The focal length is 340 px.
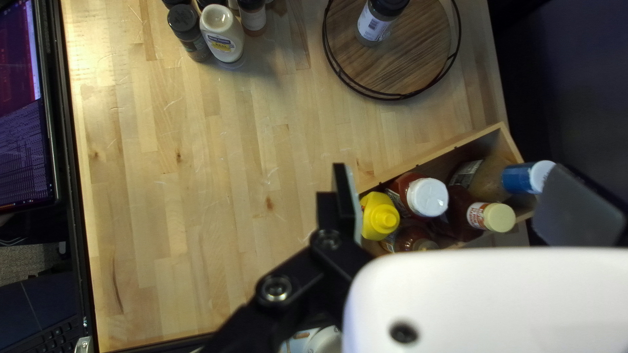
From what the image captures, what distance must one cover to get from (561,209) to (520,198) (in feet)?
1.44

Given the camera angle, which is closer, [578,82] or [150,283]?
[150,283]

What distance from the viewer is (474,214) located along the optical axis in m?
0.46

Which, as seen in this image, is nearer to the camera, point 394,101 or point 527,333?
point 527,333

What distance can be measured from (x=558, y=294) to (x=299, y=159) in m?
0.54

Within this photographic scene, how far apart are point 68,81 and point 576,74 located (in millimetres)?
938

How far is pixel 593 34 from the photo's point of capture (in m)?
0.64

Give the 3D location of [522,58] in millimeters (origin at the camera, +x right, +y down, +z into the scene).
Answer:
(501, -261, 800)

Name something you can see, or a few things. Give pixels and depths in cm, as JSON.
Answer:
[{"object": "pale squeeze bottle", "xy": [223, 36], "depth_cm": 48.3}, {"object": "screen", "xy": [23, 105], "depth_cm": 58.0}]

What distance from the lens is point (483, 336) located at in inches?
2.63

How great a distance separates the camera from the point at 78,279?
56.4cm

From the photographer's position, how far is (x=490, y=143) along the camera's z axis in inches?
21.18

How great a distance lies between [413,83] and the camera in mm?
603

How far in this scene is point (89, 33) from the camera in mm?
587

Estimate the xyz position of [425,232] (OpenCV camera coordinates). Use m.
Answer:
(0.170, 0.088, 0.491)

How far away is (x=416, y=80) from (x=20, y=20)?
2.242 feet

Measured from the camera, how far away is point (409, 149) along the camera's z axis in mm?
622

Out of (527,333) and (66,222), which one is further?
(66,222)
